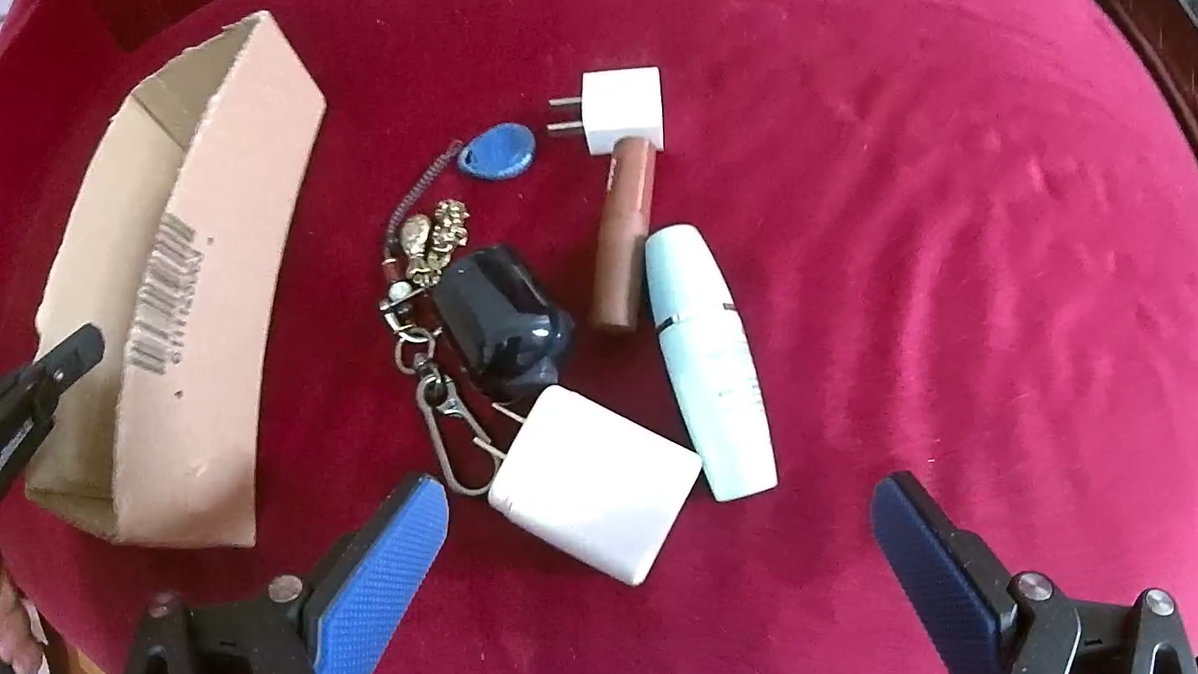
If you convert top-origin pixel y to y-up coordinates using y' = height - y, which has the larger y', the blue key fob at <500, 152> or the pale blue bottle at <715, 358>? The blue key fob
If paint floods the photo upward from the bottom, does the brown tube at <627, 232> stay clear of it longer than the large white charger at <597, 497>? Yes
